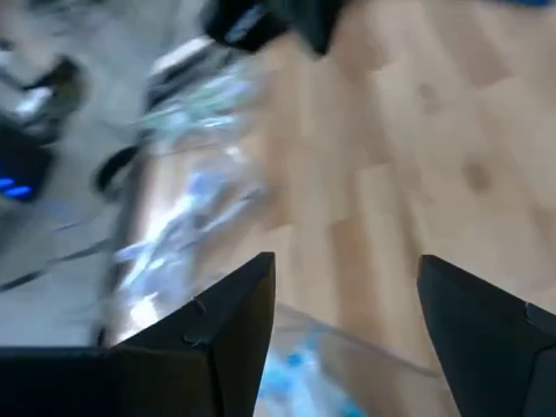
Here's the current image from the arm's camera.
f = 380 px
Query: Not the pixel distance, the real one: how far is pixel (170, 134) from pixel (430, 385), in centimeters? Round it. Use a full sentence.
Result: The segment joining pixel (170, 134) and pixel (430, 385) has a length of 54 centimeters.
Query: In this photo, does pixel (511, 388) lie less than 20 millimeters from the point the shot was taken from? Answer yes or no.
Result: No
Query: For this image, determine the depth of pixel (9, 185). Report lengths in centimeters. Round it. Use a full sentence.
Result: The camera sees pixel (9, 185) at a depth of 329 centimeters.
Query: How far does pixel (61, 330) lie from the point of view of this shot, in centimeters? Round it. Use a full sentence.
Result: Pixel (61, 330) is at a depth of 225 centimeters.
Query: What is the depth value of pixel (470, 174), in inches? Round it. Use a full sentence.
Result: Pixel (470, 174) has a depth from the camera of 13 inches.
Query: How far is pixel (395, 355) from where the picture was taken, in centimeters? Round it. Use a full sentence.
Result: Along the camera's viewing axis, pixel (395, 355) is 29 centimeters out.
